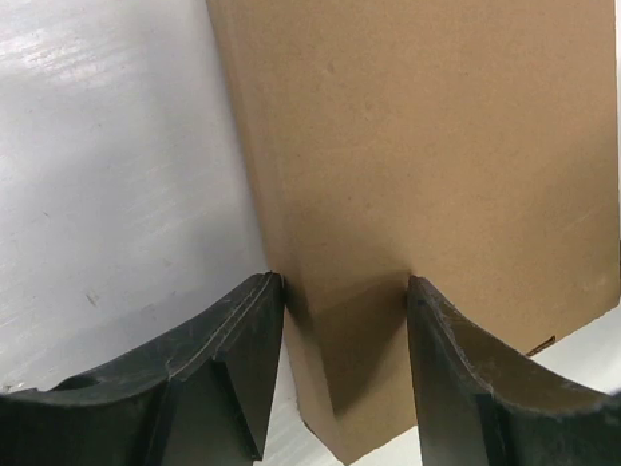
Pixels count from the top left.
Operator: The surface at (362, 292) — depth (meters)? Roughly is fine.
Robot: about 0.14 m
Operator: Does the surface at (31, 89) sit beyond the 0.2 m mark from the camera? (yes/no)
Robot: no
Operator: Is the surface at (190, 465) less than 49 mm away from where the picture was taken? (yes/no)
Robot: no
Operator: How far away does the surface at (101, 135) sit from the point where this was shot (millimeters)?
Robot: about 134 mm
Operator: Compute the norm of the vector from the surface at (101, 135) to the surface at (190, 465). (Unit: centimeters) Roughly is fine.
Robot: about 9 cm
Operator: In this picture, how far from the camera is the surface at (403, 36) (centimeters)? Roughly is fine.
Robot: about 13 cm
